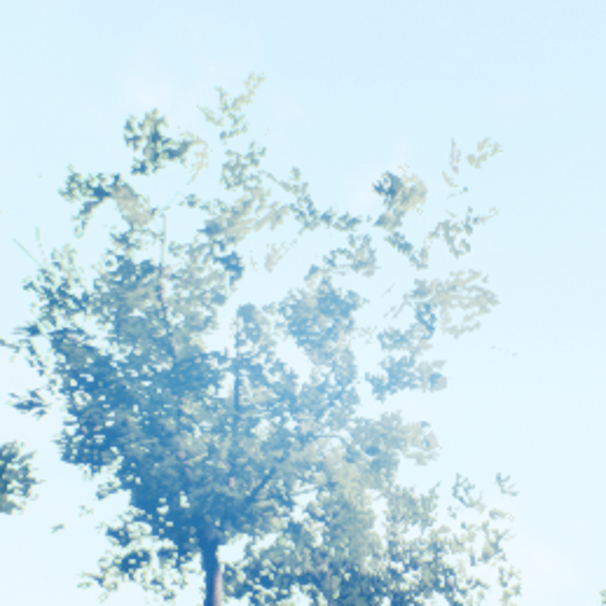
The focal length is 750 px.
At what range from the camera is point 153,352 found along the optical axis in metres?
22.5

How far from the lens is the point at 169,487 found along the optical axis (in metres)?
22.1

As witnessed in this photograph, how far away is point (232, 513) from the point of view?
18.9 meters

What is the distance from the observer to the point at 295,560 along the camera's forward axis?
612 inches

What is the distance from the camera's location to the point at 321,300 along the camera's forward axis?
56.7 feet
